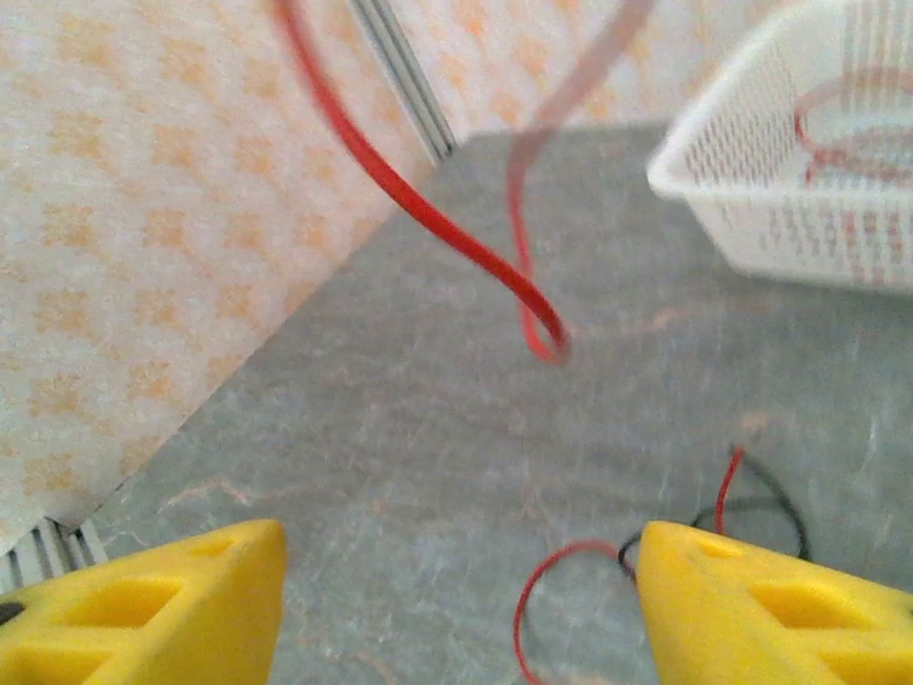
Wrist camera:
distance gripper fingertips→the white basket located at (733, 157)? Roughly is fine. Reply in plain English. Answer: About 17 inches straight-line.
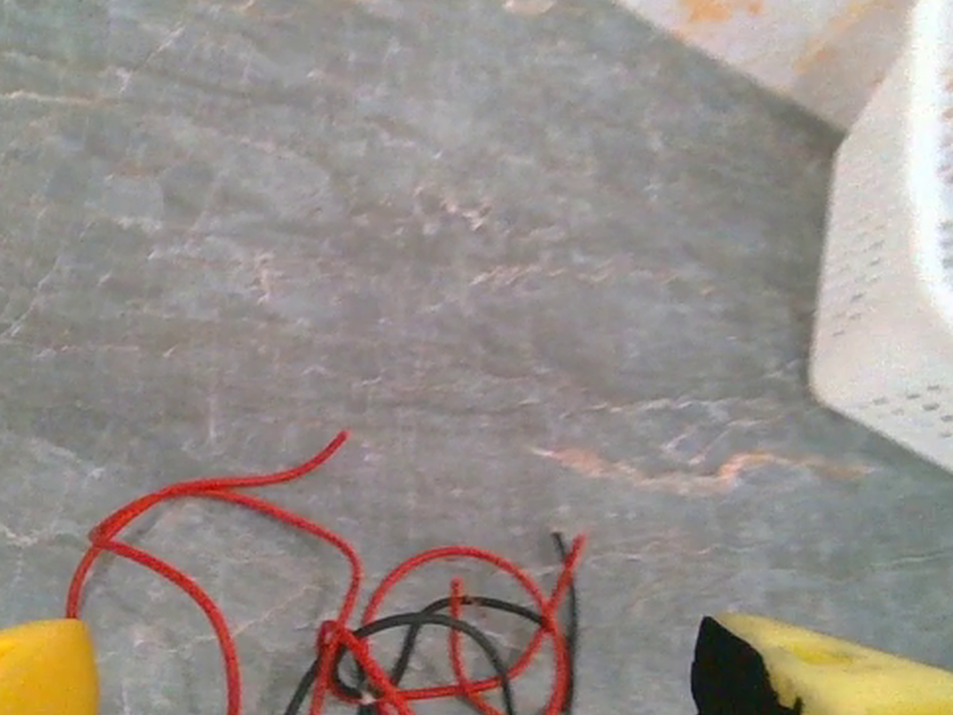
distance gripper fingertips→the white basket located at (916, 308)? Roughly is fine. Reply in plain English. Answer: About 11 inches straight-line.
